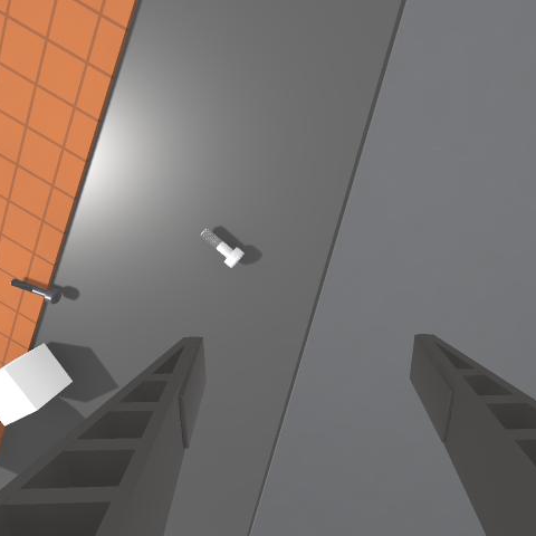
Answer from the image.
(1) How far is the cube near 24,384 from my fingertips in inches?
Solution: about 8.9 in
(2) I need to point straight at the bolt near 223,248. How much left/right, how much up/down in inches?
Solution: left: 1.6 in, then up: 0.2 in
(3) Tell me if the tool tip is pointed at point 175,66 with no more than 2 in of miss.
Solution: nope
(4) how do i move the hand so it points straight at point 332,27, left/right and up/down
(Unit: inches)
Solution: right: 0.7 in, then up: 4.4 in
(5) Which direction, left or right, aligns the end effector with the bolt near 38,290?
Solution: left
